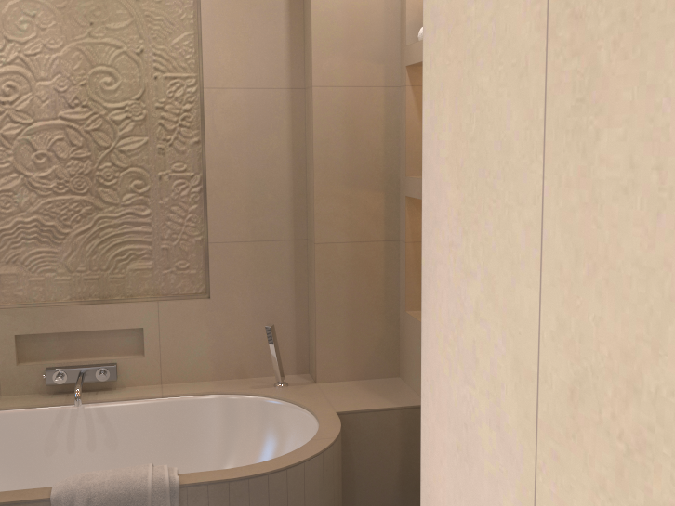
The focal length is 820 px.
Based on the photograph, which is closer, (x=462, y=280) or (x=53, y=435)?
(x=462, y=280)

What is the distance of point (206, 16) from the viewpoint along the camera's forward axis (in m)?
3.35

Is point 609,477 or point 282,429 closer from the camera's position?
point 609,477

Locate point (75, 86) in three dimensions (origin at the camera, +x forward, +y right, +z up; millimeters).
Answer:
(3299, -1044, 664)

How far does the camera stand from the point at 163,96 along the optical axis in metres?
3.38

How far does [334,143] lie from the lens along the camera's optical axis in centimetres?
338

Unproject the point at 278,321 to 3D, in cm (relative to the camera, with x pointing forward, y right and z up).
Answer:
(358, -26, -30)

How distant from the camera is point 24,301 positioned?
11.0 ft

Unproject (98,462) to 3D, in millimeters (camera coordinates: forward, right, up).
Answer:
(3246, -942, -827)

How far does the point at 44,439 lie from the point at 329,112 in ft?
5.64

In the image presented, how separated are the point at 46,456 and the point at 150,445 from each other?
392 mm

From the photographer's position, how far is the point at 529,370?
0.46 meters

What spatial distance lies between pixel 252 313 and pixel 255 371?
0.26 meters

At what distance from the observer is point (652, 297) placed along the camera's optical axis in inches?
13.7

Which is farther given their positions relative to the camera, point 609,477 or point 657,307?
point 609,477

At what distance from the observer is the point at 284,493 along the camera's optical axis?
2.62 m

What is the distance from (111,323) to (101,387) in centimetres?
28

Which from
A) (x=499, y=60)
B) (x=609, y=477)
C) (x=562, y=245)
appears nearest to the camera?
(x=609, y=477)

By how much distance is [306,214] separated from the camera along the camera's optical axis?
3547 mm

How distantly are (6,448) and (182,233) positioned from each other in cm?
109

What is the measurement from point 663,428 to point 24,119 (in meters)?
3.29

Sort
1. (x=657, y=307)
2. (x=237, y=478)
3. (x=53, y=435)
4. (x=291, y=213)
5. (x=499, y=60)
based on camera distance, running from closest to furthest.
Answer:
(x=657, y=307) → (x=499, y=60) → (x=237, y=478) → (x=53, y=435) → (x=291, y=213)

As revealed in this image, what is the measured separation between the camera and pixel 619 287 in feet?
1.22
